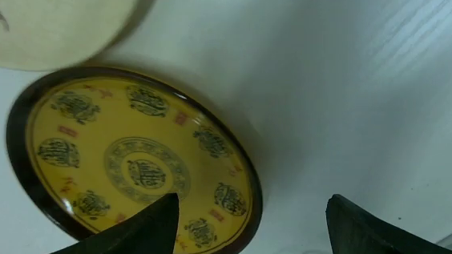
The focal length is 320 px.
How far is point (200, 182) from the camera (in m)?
0.185
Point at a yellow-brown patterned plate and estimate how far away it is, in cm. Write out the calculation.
Pixel: (103, 139)
Edge pixels: (8, 124), (261, 205)
Span in pixels = sqrt((261 - 8)^2 + (205 - 124)^2) = 266 px
Actual span ≈ 15.1 cm
Depth = focal length * actual span / span in pixels = 320 * 15.1 / 266 = 18.2 cm
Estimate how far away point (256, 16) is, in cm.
13.5
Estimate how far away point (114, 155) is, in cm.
18.4
